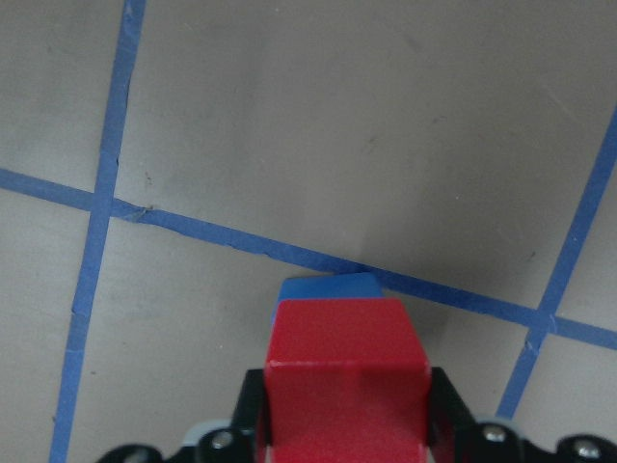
<question>Could you estimate how far the point at [283, 319] is from the camera?
(A) 10.0 inches (B) 2.7 inches (C) 6.4 inches (D) 4.1 inches</question>
<answer>(C) 6.4 inches</answer>
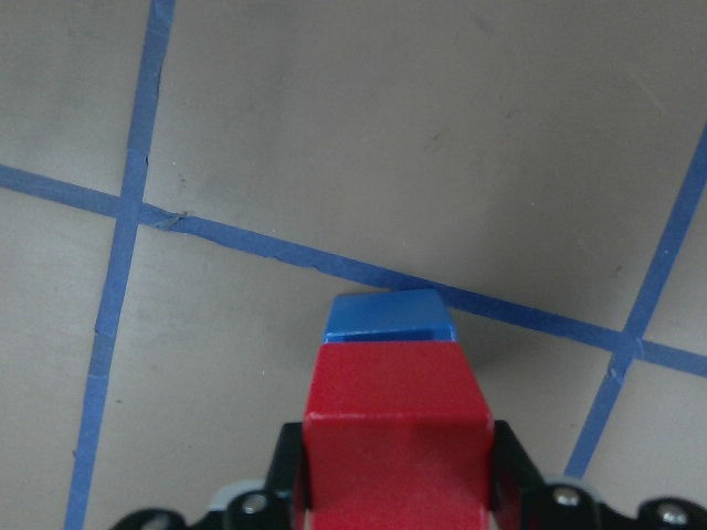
<question>Could you estimate how far the point at [567, 129] is from the camera?
(A) 4.0 inches (B) 18.4 inches (C) 8.6 inches</question>
<answer>(C) 8.6 inches</answer>
